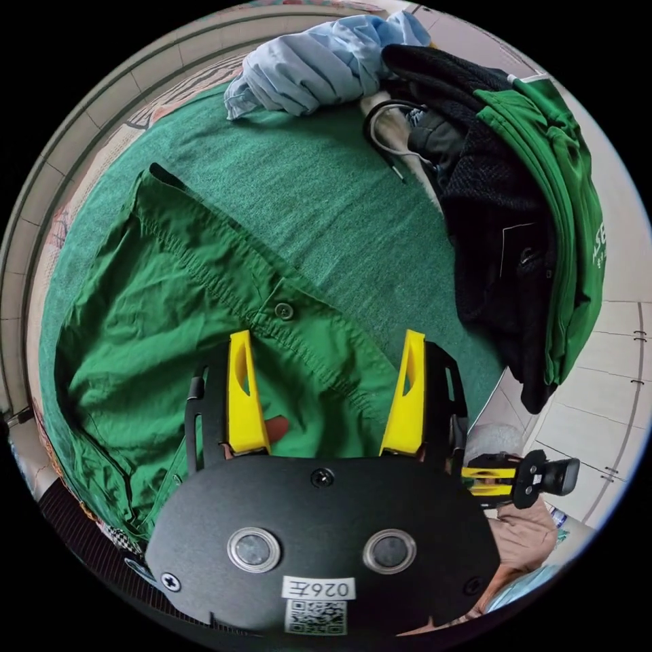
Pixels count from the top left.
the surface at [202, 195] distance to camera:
21 centimeters
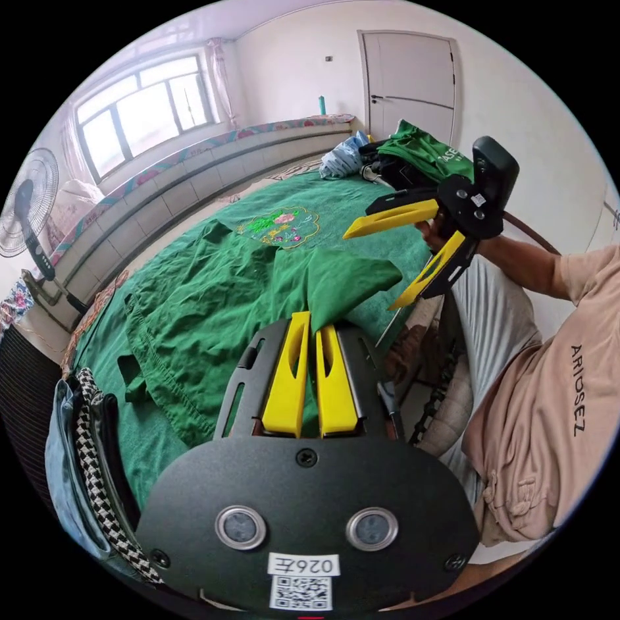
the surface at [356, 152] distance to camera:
85 centimeters
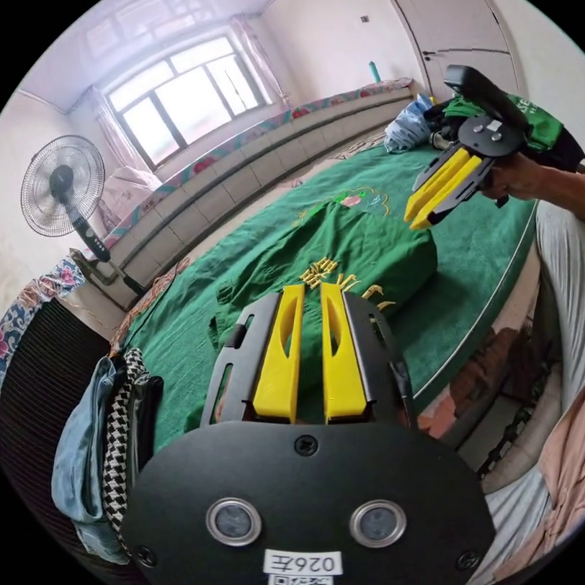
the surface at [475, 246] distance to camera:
32 centimeters
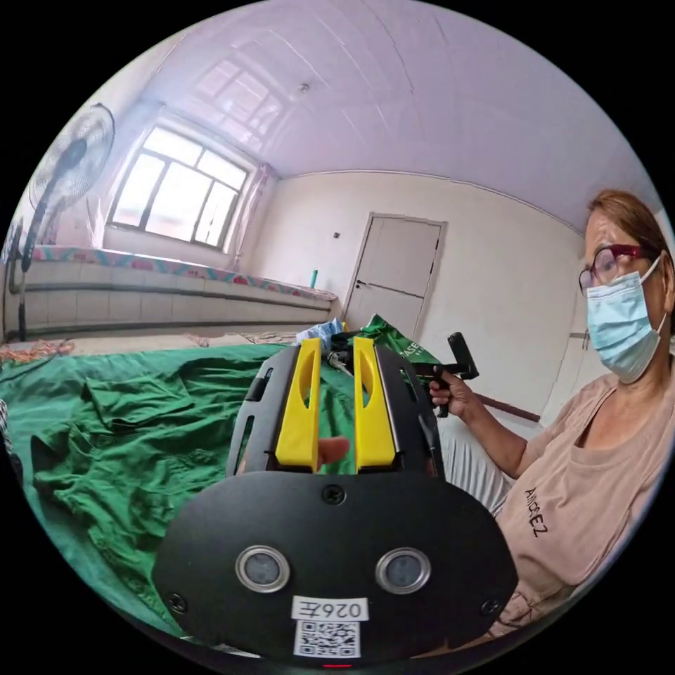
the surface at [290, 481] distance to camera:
5 centimeters
